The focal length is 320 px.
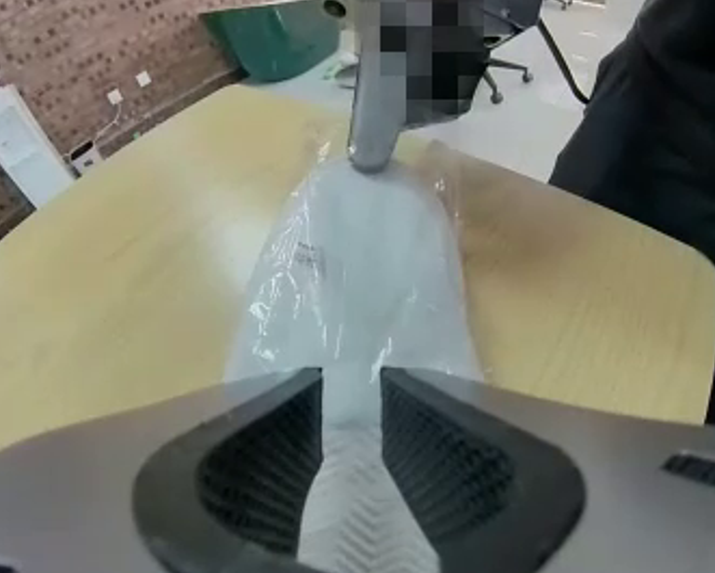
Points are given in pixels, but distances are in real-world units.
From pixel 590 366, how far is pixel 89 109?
2758mm

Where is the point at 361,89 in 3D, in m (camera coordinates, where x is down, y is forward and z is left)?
(-0.099, 0.146, -0.003)

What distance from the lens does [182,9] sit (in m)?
1.667

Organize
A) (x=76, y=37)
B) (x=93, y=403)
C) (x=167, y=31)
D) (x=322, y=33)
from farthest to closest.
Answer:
(x=322, y=33) > (x=167, y=31) > (x=76, y=37) > (x=93, y=403)

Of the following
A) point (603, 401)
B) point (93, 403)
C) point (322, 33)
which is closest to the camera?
point (603, 401)

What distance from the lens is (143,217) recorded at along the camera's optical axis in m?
0.260

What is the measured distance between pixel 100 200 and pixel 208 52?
103.28 inches

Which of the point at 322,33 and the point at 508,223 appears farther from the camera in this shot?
the point at 322,33

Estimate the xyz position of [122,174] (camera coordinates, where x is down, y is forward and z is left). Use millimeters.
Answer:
(-118, 311, 273)

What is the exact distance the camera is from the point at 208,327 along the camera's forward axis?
191 mm

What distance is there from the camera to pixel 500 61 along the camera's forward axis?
1623mm

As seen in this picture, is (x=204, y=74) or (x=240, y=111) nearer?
(x=240, y=111)

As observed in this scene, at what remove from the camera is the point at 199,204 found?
25.8cm

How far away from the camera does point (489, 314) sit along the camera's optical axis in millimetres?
172

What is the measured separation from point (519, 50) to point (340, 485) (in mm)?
2689

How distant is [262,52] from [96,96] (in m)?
1.255

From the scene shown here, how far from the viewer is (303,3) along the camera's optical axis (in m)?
1.779

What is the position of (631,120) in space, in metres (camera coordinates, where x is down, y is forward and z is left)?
(-0.135, 0.218, -0.250)

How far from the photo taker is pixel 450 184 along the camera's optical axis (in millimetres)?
228

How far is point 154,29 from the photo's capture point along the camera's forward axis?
162.4cm

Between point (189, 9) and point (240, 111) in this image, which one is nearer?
point (240, 111)

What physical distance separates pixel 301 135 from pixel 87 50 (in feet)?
8.035

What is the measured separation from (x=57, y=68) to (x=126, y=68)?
0.488 meters
